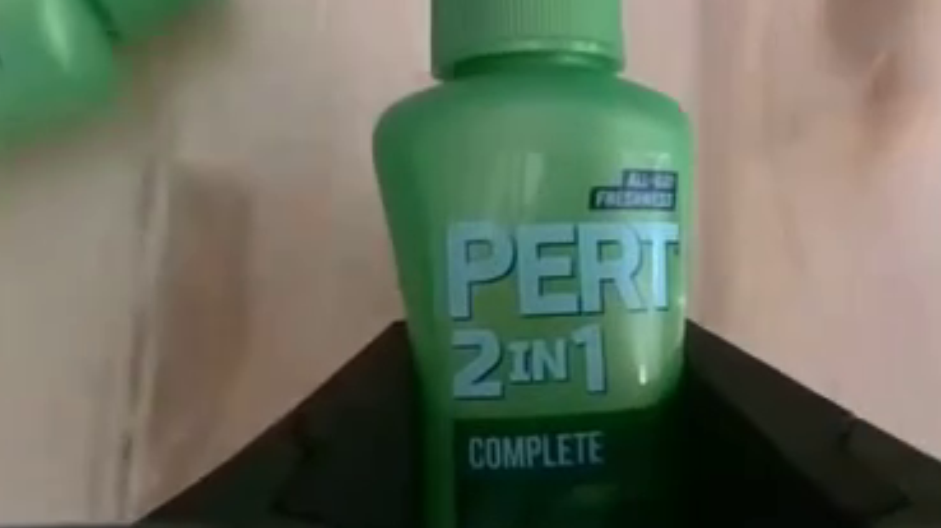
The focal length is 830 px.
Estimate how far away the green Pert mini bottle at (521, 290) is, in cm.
8.6
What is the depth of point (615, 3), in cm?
9.3
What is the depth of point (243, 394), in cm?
13.2
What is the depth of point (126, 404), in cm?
13.0
